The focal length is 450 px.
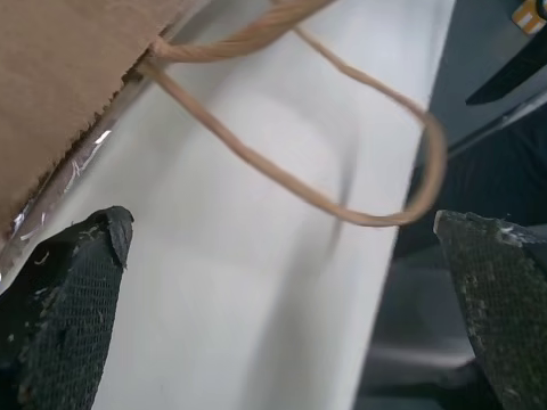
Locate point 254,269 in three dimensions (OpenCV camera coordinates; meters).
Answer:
(-0.006, 0.021, 0.148)

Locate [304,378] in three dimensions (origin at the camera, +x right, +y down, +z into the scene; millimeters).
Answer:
(9, 52, 136)

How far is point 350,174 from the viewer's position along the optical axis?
0.607ft

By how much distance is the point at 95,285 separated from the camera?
0.079 meters

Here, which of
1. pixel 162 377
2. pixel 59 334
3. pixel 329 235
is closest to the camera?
pixel 59 334

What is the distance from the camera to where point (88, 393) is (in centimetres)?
7.5

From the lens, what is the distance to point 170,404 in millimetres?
115

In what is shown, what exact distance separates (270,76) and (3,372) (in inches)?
6.05

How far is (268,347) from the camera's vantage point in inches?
5.41

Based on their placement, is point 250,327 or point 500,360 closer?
point 500,360

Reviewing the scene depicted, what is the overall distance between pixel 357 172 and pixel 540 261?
4.62 inches

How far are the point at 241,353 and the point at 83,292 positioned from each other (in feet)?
0.228

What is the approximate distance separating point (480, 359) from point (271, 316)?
68 millimetres

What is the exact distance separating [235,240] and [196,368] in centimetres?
4.2

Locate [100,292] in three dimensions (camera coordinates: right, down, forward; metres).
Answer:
(-0.032, 0.016, 0.082)

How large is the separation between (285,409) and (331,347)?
24mm

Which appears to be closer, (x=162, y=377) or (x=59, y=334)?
(x=59, y=334)

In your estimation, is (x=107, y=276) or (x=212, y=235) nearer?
(x=107, y=276)

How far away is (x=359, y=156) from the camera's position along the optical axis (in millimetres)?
194

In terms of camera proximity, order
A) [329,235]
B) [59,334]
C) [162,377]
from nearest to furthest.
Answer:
[59,334] → [162,377] → [329,235]

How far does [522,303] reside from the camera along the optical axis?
0.075 meters

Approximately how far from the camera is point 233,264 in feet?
0.475

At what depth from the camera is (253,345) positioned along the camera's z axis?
0.445 ft
